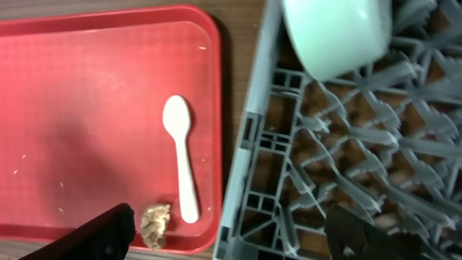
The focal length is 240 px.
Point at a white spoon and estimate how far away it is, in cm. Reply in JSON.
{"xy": [175, 116], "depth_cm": 29.0}
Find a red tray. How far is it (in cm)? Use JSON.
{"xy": [95, 67], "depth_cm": 30.7}
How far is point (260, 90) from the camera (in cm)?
18.2
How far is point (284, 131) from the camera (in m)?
0.276
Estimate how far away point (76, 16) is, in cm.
29.3
